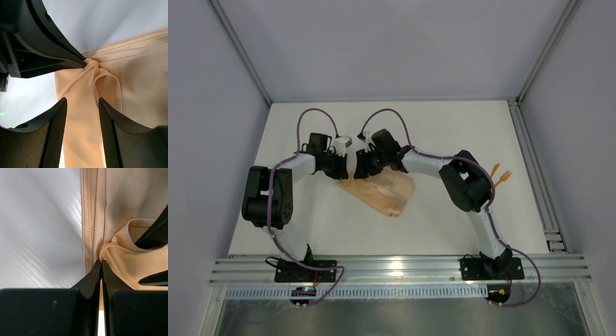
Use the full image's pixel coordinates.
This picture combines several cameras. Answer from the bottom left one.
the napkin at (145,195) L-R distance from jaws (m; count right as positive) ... 0.045
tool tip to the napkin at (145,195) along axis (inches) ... 2.0
